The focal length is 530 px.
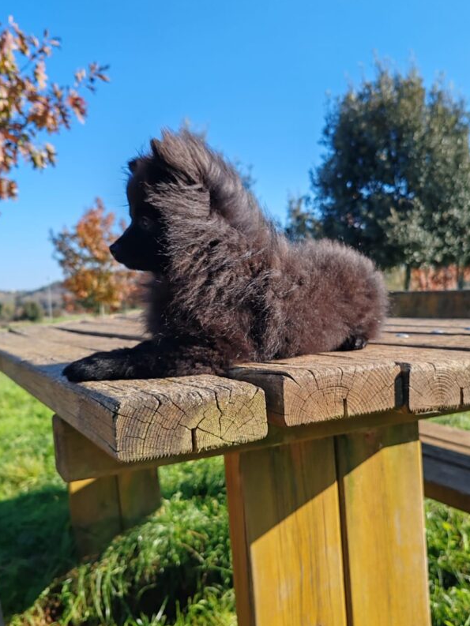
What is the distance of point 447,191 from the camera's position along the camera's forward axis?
11290 mm

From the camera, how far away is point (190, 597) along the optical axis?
271 cm

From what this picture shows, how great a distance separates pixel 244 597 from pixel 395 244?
1038cm

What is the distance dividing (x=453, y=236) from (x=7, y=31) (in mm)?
10226

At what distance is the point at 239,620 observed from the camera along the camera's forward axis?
1.33 metres

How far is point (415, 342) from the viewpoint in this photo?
5.65 ft

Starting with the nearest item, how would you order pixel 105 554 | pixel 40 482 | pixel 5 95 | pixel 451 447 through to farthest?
pixel 451 447 < pixel 105 554 < pixel 5 95 < pixel 40 482

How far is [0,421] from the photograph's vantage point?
6.26m

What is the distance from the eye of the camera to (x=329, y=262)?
1660mm

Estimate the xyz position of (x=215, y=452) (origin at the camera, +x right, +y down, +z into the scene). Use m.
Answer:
(-0.04, 0.31, 1.18)

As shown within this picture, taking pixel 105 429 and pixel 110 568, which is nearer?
pixel 105 429

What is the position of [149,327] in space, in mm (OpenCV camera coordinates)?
(-256, 44, 1616)

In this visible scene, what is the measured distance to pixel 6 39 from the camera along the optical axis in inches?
137

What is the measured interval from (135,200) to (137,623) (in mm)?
2047

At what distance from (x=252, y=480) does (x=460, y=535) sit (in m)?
2.09

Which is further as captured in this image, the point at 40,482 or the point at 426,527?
the point at 40,482

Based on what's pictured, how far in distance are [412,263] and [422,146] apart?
8.18 feet

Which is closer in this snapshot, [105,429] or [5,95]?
[105,429]

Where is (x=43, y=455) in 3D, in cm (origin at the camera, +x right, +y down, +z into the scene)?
(-168, 126, 474)

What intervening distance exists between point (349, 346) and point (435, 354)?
392 millimetres

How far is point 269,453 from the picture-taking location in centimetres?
127

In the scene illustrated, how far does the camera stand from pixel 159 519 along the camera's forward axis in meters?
3.18

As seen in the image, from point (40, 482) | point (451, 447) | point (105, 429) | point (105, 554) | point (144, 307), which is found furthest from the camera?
point (40, 482)
